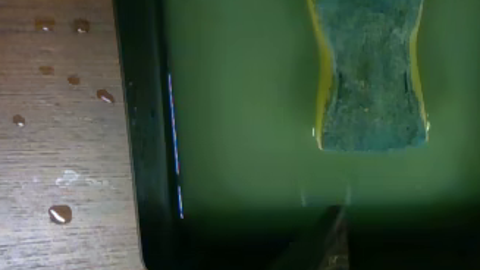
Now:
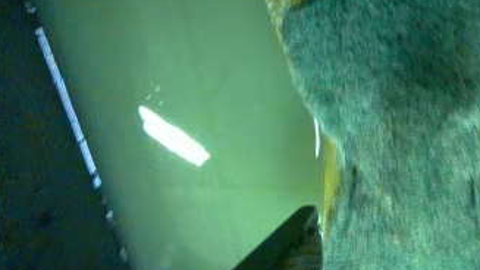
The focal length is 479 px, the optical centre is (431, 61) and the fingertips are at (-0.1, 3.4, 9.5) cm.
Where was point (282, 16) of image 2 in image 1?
out of view
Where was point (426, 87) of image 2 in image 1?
[382, 12]
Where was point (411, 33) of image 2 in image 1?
out of view
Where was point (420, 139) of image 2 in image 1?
[380, 42]
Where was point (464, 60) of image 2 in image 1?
[399, 0]
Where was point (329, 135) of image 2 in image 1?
[330, 49]
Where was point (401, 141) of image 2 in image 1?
[370, 43]
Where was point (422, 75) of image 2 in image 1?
[379, 7]
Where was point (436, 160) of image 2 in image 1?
[387, 57]
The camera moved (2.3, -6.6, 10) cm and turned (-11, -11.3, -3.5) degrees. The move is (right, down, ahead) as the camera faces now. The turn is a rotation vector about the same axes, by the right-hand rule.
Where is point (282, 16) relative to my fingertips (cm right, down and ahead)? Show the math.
Match in image 1: out of view, so can't triangulate
Depth ≈ 9.4 cm
Right of the camera = (x - centre x) · depth / focal length = (282 - 431) · 9.4 / 479 = -2.9 cm
Down from the camera = (y - centre y) · depth / focal length = (16 - 61) · 9.4 / 479 = -0.9 cm
Offset = (right, down, depth) - fingertips = (-2.9, -0.9, 9.4) - (-0.1, 3.4, 9.5) = (-2.8, -4.3, -0.1) cm
Would closing now pinch that exact spot? no
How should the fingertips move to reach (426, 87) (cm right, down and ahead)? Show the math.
Match in image 1: (382, 12)
Lens distortion: small
With the camera's turn undone = (382, 12) rotated by (11, 11.3, 3.5) degrees = (483, -84)
Disparity in y = -84 - 87 = -171 px
Pixels from centre = -84 - 61 = -145 px
Depth = (focal length · move down - pixels from centre · move ahead) / disparity = (479 · (-6.6) - (-145) · 10) / (-171) = (-3161.4 - (-1450)) / (-171) = -1711.4 / (-171) = 10.0 cm
Right of the camera = (x - centre x) · depth / focal length = (426 - 431) · 10.0 / 479 = -0.1 cm
Down from the camera = (y - centre y) · depth / focal length = (87 - 61) · 10.0 / 479 = 0.5 cm
Offset = (right, down, depth) - fingertips = (-0.1, 0.5, 10.0) - (-0.1, 3.4, 9.5) = (0.0, -2.9, 0.5) cm
Would closing now pinch that exact spot? no
